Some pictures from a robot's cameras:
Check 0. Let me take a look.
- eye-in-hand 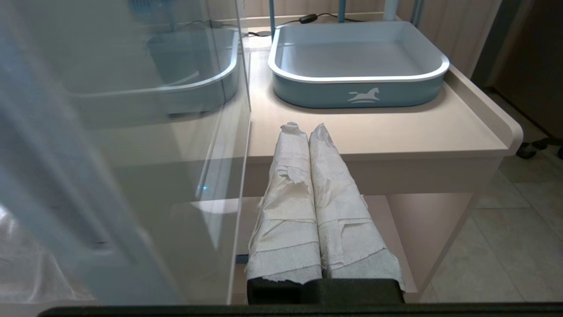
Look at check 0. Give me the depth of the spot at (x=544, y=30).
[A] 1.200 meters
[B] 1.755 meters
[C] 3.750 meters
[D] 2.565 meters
[B]
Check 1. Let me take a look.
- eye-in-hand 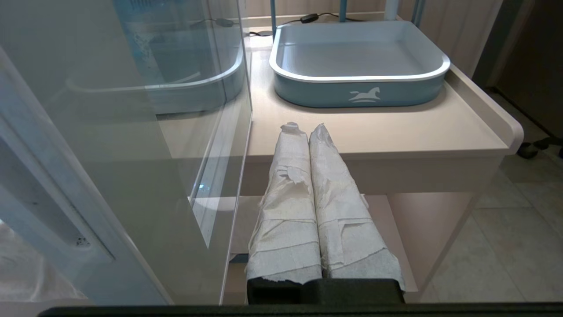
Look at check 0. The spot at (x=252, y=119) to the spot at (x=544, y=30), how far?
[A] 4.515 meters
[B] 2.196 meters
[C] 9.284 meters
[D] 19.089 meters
[B]
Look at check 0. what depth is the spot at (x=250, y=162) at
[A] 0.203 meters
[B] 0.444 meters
[B]
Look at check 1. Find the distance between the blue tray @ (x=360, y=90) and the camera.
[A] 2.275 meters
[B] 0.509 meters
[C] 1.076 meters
[B]
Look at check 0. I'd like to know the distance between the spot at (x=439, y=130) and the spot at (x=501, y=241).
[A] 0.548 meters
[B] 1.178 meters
[B]
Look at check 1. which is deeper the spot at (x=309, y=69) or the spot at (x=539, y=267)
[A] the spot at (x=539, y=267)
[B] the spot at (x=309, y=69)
[A]
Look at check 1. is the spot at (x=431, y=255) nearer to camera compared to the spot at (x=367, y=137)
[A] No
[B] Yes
[A]
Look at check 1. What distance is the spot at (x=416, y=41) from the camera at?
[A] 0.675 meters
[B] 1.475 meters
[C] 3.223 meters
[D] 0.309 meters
[A]
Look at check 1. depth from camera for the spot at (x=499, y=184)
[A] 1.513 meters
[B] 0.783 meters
[A]
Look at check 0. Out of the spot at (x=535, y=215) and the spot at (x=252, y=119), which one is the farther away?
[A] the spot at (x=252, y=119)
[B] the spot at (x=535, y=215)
[B]
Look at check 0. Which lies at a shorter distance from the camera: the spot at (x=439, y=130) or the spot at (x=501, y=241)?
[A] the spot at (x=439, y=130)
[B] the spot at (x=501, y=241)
[A]
